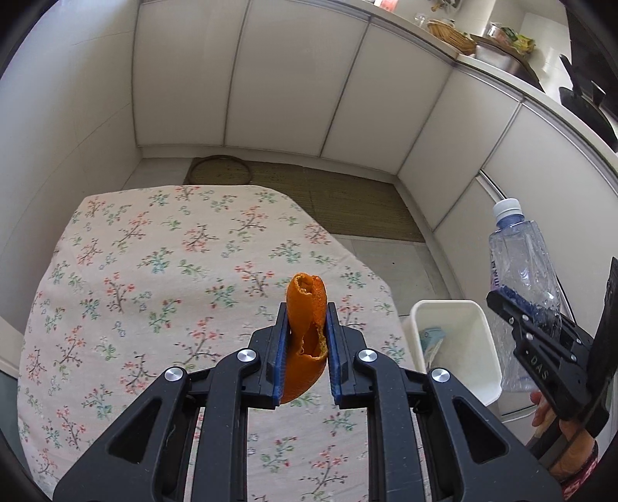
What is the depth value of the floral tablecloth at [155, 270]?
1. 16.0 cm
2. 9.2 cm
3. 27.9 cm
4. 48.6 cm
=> 3
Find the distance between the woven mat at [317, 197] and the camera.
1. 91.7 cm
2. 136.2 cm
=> 1
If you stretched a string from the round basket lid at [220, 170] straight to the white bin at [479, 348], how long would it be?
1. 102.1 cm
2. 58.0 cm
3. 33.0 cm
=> 1
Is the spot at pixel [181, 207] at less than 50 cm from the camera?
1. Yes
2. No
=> 1
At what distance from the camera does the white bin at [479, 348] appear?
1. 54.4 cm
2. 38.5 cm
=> 2
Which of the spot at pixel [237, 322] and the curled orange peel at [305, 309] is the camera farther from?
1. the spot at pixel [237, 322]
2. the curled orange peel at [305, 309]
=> 1
